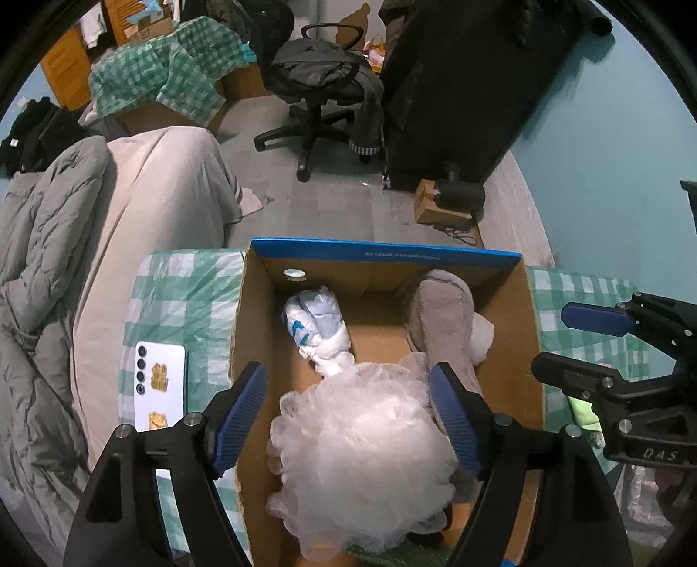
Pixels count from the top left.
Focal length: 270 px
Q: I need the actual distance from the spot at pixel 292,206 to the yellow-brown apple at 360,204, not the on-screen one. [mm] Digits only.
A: No yellow-brown apple in this image
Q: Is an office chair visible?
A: Yes
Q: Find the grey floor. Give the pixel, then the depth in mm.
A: 330,204, 1154 mm
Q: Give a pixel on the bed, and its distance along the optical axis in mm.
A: 144,209, 572 mm
